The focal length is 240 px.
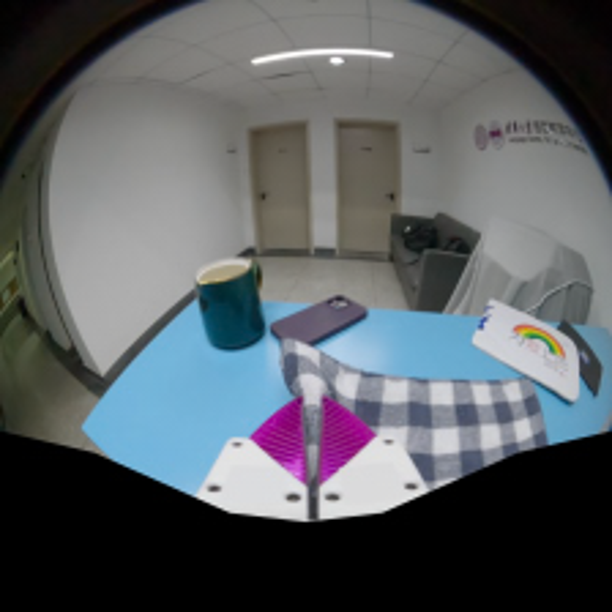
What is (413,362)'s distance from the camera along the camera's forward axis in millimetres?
319

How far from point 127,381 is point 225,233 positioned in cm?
319.1

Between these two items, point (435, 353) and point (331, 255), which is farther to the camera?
point (331, 255)

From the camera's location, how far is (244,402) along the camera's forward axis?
271mm

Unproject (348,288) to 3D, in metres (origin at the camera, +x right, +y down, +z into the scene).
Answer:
(0.452, -0.185, 2.560)

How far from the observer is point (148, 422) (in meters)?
0.228

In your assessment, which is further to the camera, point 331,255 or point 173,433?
point 331,255

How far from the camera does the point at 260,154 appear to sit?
10.694ft

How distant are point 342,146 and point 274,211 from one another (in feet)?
5.041

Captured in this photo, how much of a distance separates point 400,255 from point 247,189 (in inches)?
100.44

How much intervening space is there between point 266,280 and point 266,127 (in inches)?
96.92

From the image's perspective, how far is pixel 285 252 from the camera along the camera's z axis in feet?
12.374

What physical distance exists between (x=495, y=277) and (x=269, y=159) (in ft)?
11.963

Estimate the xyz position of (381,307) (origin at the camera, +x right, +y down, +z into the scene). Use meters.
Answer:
(0.699, 0.019, 2.172)

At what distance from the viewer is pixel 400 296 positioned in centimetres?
235.5

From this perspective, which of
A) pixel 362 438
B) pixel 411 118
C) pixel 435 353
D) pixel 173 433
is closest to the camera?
pixel 362 438

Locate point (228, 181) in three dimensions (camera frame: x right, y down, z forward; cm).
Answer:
(-113.5, -179.0, 300.2)

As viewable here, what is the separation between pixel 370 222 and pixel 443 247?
5.775ft

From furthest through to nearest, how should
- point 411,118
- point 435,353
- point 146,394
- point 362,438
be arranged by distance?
point 411,118 > point 435,353 > point 146,394 > point 362,438

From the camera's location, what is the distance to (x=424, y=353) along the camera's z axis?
333mm

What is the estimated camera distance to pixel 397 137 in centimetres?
264.6

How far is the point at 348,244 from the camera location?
3.675 m
